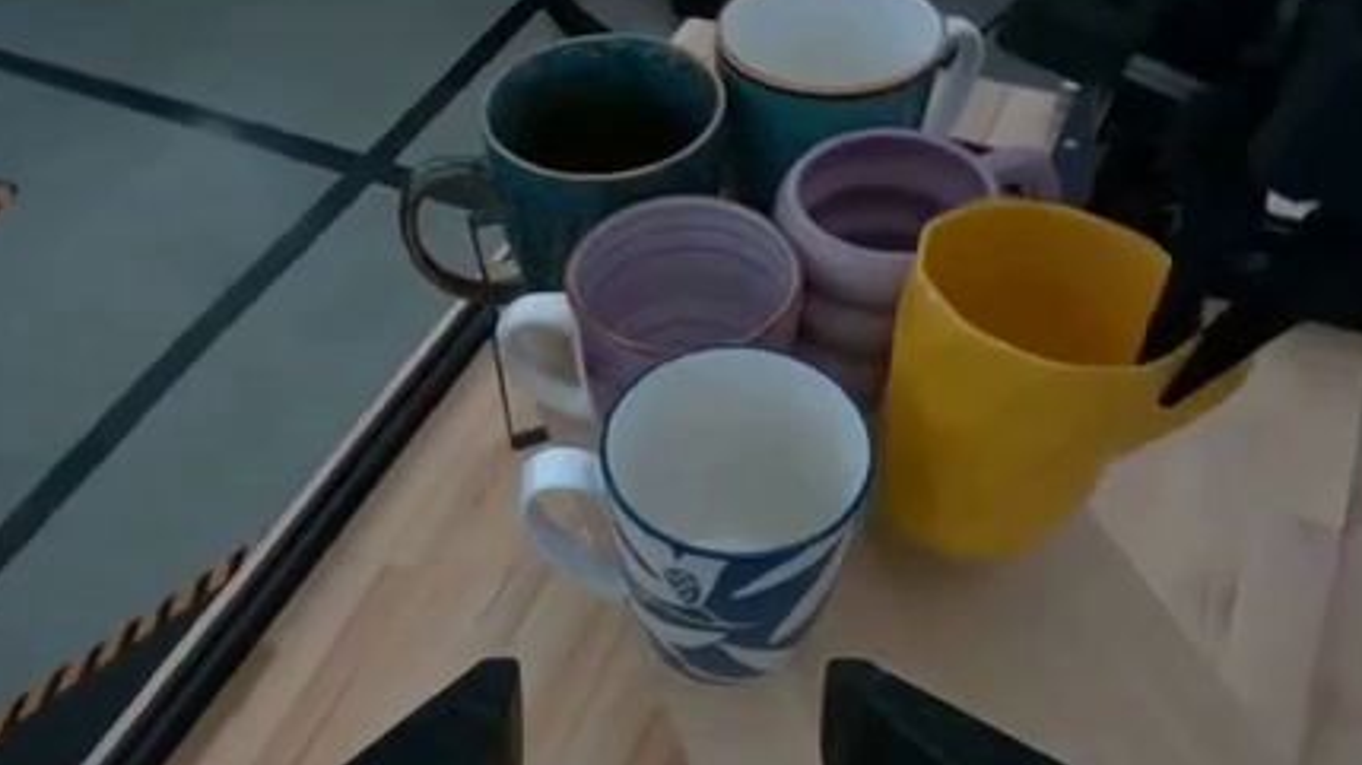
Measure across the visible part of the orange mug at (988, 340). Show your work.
Physical size ≈ 9.6 cm
Edges: (918, 248), (1096, 483)
Size in the image = sqrt((1096 - 918)^2 + (483 - 248)^2) = 295 px
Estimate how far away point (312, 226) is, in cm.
210.1
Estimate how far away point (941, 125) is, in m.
0.473
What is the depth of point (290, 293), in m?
1.993
